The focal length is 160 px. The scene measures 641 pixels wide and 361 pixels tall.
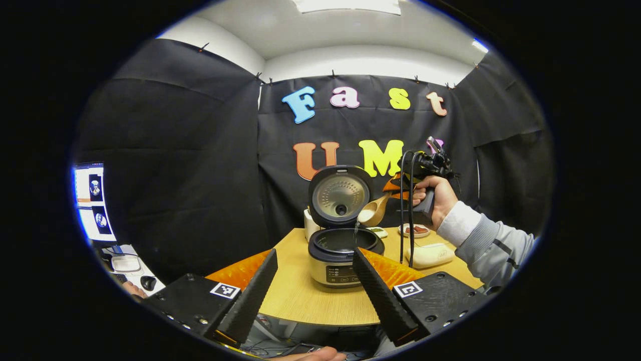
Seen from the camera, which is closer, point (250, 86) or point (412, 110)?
point (250, 86)

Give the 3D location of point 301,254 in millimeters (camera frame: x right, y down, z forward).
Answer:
(-78, 351, 619)

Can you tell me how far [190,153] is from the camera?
59.1cm

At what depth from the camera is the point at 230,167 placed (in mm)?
836

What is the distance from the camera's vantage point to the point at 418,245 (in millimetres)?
582

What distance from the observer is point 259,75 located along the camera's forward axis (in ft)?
3.252

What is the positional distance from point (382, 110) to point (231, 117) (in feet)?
3.492

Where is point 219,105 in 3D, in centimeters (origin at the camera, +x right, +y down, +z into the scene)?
(-59.7, -52.0, 71.2)

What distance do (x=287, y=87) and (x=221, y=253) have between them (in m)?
1.424

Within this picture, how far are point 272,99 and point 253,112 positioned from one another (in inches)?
8.87

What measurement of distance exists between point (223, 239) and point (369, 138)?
3.988 feet

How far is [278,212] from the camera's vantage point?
1.077 meters

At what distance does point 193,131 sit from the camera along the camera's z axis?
1.925ft

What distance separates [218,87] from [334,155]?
94.7 centimetres

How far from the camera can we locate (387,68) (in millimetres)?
1002

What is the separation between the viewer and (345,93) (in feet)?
3.460

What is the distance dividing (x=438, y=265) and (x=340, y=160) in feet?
3.024

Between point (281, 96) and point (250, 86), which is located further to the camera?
point (281, 96)

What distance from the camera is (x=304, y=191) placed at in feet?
3.487

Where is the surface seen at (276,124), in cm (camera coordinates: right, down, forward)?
(-32.1, -49.0, 108.4)
